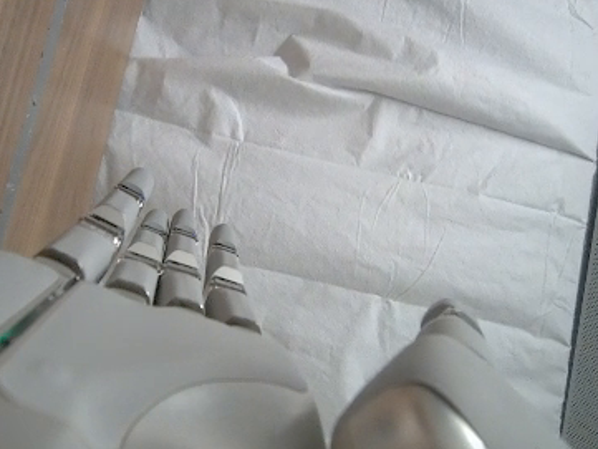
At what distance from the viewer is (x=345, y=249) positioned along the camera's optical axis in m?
0.622

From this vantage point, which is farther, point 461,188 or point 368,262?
point 461,188

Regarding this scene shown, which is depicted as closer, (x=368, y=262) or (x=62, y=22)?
(x=62, y=22)

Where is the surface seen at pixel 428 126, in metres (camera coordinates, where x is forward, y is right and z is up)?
(0.696, 0.222, 0.161)

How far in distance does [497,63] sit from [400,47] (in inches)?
8.19

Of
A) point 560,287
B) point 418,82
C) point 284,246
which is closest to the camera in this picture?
point 284,246

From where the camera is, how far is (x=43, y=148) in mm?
289

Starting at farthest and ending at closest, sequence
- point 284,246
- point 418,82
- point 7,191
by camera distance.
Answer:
point 418,82, point 284,246, point 7,191

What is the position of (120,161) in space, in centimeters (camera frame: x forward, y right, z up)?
(51.6, -27.1, 8.8)

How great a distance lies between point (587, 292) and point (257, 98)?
1427mm

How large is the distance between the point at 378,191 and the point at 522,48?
0.379 metres

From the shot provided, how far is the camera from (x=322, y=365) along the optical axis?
23.98 inches

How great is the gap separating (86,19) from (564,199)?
2.728 feet

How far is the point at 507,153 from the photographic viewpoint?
73.9cm

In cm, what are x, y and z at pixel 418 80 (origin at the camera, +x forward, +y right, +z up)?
(64.8, 19.1, 22.2)

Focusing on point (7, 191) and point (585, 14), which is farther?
point (585, 14)

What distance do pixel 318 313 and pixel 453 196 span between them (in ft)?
1.017

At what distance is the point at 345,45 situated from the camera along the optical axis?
627 millimetres

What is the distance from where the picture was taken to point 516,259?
734 mm

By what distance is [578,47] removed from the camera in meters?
0.792

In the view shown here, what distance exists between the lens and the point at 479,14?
720 mm

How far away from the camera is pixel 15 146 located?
23.9cm

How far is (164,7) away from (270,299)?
1.510ft
